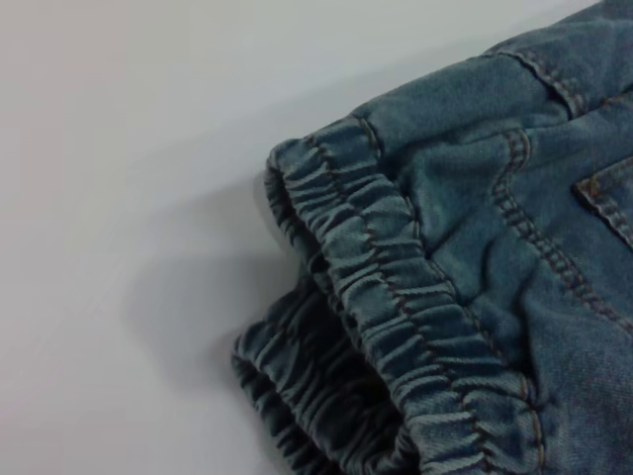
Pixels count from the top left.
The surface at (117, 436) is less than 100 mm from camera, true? No
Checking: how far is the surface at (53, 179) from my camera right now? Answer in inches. Around 9.8 in.
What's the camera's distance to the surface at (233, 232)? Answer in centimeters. About 24.7 cm.
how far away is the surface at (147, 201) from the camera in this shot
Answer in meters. The surface at (147, 201) sits about 0.250 m away.
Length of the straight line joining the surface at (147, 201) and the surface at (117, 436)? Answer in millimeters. Best guess: 93 mm.
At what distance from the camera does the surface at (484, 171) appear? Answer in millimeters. Somewhere near 219 mm.
